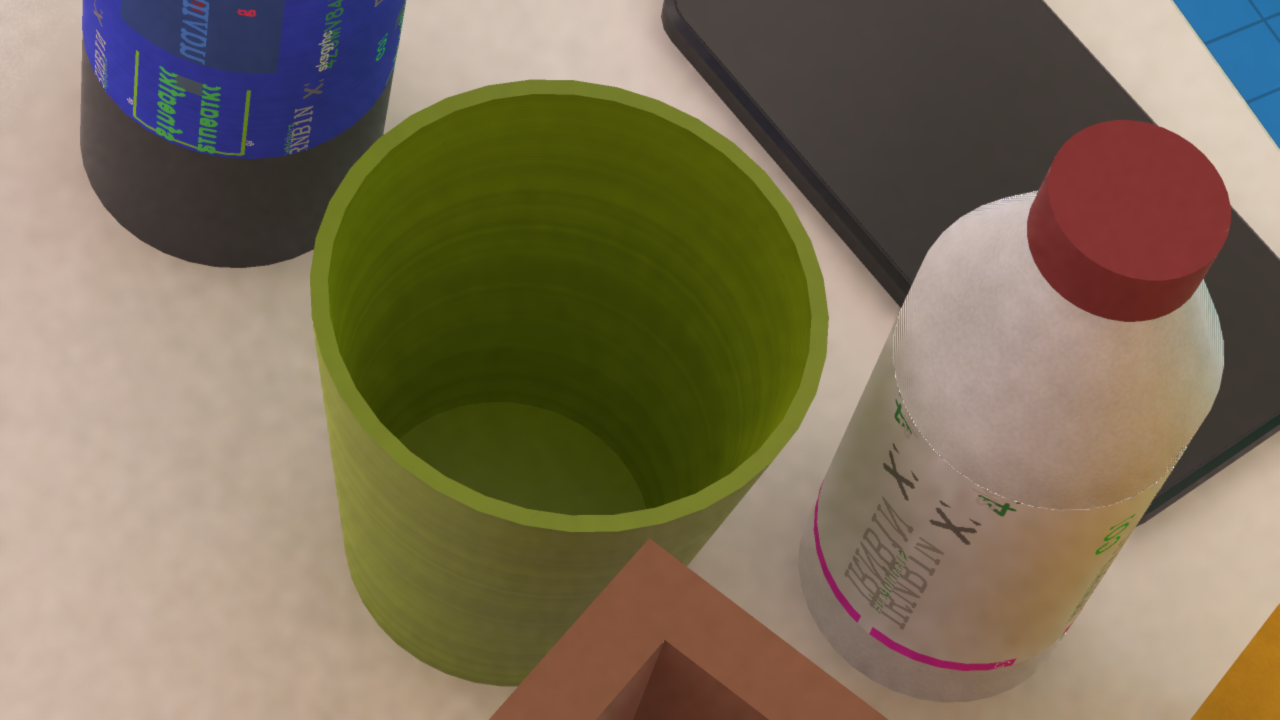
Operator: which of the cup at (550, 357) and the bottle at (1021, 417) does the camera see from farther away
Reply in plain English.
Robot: That would be the cup.
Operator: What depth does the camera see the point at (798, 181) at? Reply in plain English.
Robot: 0.677 meters, roughly.
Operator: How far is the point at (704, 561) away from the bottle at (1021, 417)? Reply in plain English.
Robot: 0.109 meters or so.
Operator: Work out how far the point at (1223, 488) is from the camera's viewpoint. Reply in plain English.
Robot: It's about 0.661 meters away.
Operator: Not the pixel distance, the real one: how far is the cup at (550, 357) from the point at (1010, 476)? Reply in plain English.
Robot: Close to 0.112 meters.
